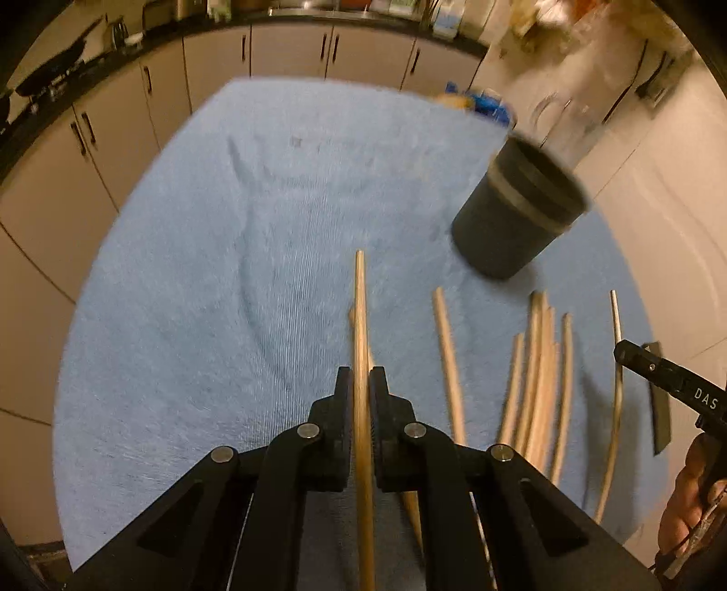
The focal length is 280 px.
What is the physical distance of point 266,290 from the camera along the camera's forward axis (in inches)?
6.93

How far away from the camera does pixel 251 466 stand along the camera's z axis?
6.5cm

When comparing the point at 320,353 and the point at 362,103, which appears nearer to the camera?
the point at 320,353

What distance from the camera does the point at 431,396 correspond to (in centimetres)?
16.7

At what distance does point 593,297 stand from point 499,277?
175mm

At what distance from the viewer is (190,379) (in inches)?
5.49

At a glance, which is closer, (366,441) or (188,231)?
(366,441)

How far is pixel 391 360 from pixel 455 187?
20.8cm

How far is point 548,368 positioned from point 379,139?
297 millimetres

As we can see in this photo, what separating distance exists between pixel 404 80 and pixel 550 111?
2.471ft

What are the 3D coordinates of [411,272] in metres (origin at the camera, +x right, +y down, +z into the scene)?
(0.038, -0.022, 0.206)

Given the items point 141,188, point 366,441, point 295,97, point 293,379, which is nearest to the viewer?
point 366,441

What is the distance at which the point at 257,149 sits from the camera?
9.51 inches

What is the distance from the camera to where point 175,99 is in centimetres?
86.9

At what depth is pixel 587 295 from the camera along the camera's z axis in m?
0.253

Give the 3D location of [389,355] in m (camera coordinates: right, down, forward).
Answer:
(0.018, 0.033, 0.173)

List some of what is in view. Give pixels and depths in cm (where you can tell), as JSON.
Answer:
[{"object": "wooden chopstick", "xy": [360, 314]}, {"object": "blue cloth", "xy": [205, 296], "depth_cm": 16.5}, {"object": "dark cup", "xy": [514, 218], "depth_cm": 15.5}]

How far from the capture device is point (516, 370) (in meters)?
0.184
